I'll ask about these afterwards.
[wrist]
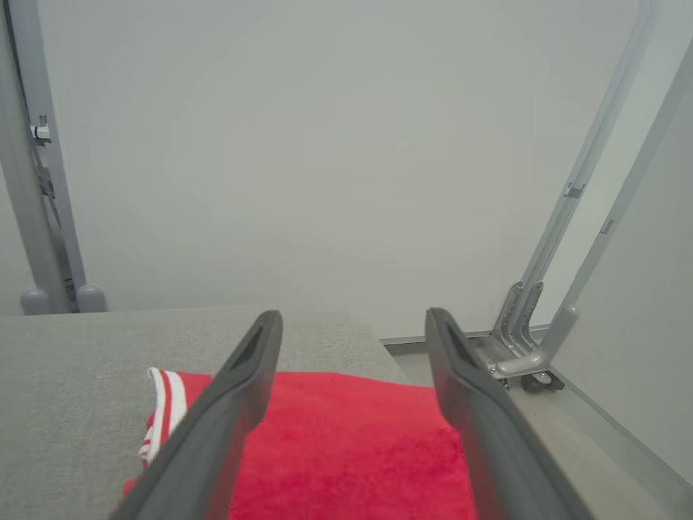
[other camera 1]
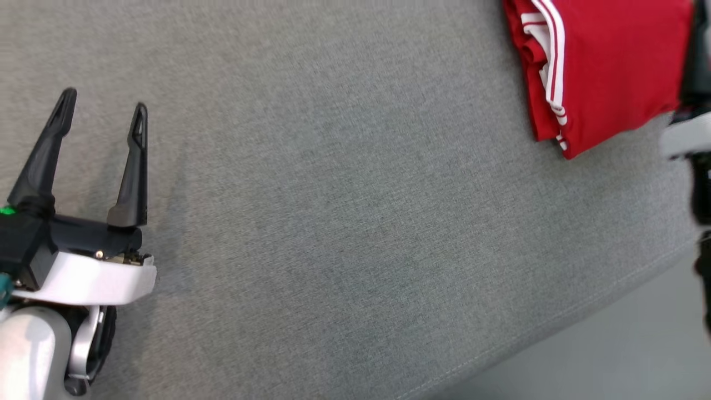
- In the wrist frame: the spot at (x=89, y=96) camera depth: 49cm
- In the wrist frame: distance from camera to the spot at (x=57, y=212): 53cm
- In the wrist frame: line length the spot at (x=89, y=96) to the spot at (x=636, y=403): 96cm
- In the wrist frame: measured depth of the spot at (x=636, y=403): 57cm
